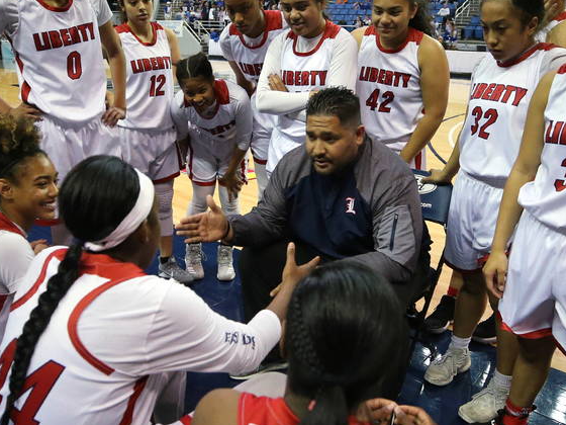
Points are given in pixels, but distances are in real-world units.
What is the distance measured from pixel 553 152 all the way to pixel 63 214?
5.23ft

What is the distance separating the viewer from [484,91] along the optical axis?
2.77 m

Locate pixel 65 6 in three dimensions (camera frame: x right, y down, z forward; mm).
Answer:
(-1134, -1068, 2998)

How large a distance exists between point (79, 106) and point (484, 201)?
2.19m

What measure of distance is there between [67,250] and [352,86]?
189cm

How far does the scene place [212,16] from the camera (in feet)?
72.5

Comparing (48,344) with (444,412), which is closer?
(48,344)

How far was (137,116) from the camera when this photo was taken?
152 inches

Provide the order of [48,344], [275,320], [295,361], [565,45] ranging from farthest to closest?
[565,45], [275,320], [48,344], [295,361]

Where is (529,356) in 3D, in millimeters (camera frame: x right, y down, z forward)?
(956, 561, 2238)

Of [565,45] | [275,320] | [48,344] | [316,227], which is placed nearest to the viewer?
[48,344]

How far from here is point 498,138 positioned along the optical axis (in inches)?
107

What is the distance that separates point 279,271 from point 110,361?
1.21 m

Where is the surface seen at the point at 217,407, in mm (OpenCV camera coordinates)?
(-130, 386, 1130)

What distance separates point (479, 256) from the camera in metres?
2.87

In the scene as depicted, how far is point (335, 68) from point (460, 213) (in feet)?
3.24

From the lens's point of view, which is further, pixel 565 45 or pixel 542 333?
pixel 565 45

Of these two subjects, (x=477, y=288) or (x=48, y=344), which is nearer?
(x=48, y=344)

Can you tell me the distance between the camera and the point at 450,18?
19340mm

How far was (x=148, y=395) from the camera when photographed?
1.54 meters

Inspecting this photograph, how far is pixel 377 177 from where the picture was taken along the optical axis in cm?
236

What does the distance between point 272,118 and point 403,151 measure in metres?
0.95

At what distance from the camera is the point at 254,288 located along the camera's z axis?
2.54 m
